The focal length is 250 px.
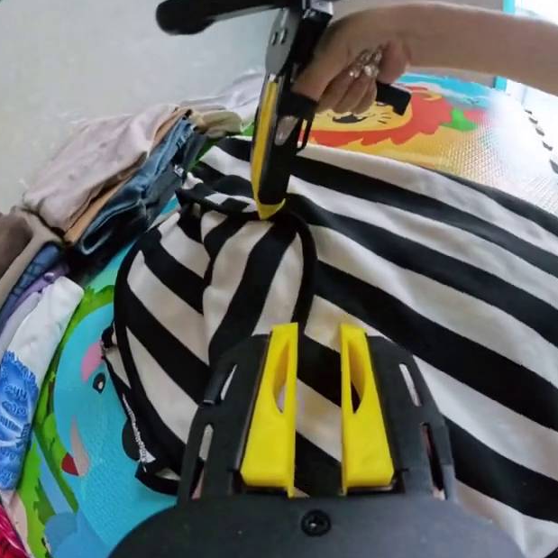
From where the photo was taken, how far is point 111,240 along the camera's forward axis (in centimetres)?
40.6

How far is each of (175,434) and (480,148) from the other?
0.568 m

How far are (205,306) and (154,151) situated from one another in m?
0.349

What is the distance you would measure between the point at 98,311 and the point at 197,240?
20.9cm

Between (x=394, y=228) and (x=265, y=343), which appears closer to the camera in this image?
(x=265, y=343)

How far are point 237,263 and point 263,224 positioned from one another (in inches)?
2.11

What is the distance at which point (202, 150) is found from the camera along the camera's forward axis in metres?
0.562

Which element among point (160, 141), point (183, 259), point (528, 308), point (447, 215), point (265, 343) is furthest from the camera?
point (160, 141)

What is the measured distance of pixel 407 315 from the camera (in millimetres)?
189

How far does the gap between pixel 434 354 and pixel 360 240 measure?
0.131 m

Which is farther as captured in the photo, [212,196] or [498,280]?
[212,196]

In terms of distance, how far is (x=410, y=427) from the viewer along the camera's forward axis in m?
0.060

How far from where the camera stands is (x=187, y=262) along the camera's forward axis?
0.306 metres

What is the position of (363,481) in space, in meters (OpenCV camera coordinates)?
(0.020, 0.052, 0.049)

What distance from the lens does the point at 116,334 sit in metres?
0.281

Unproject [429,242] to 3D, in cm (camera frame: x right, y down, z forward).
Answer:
(14.3, -3.9, 21.7)

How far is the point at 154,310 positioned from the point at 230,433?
253 mm

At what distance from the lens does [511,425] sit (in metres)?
0.114

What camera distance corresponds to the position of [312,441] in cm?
15.8

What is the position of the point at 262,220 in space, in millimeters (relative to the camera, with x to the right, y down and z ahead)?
(-19, -66, 285)

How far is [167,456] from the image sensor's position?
18.1 centimetres

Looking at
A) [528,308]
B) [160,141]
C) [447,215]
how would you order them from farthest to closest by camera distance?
[160,141] > [447,215] > [528,308]

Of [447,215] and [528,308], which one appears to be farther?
[447,215]
